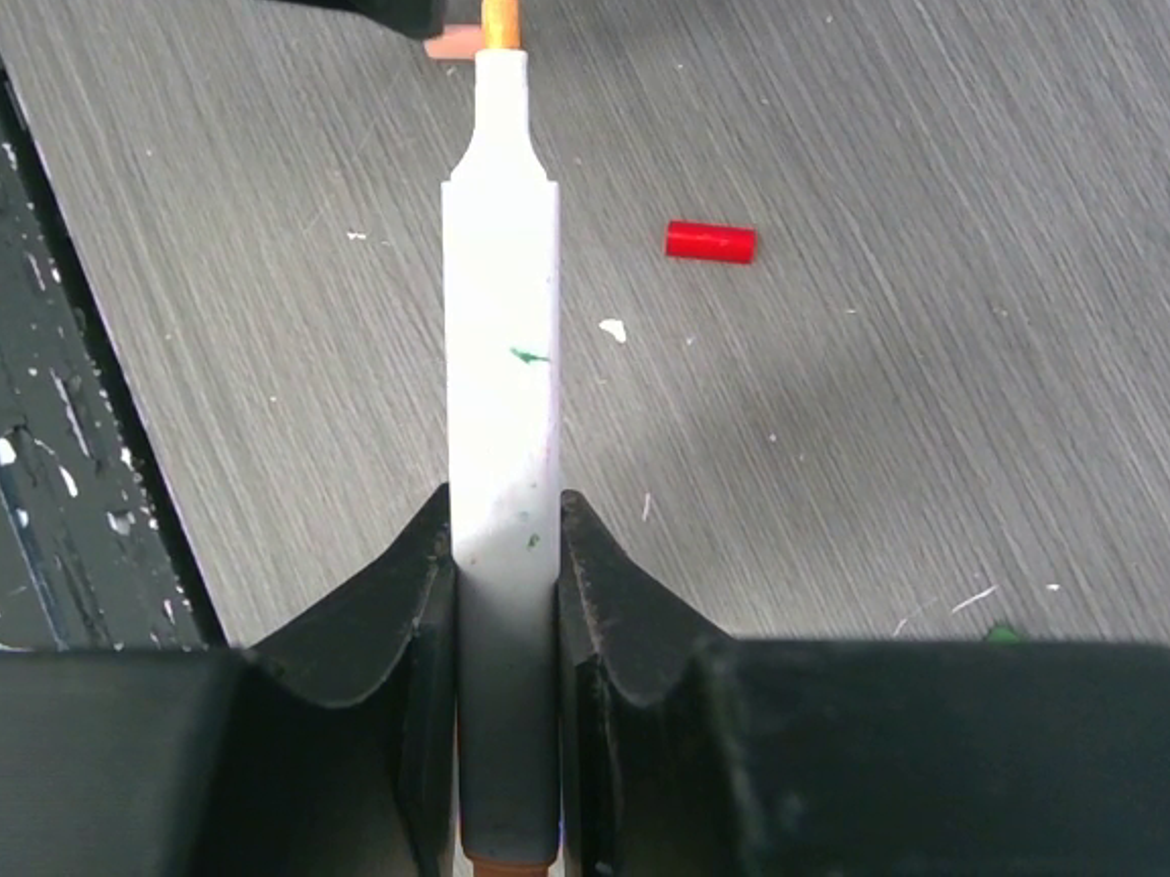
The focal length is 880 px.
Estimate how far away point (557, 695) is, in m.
0.106
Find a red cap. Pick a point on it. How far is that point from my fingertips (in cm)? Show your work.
Where the fingertips would meet: pixel (505, 507), depth ≈ 14.9 cm
Red cap: pixel (709, 242), depth ≈ 30.4 cm
Forward = object depth - fingertip depth = 30.4 - 14.9 = 15.5 cm
Right of the fingertips ≈ 6.7 cm
Down from the fingertips ≈ -7.3 cm
Distance = sqrt(forward^2 + right^2 + down^2) = sqrt(15.5^2 + 6.7^2 + (-7.3)^2) = 18.4 cm
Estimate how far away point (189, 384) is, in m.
0.354
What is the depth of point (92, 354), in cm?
36.4
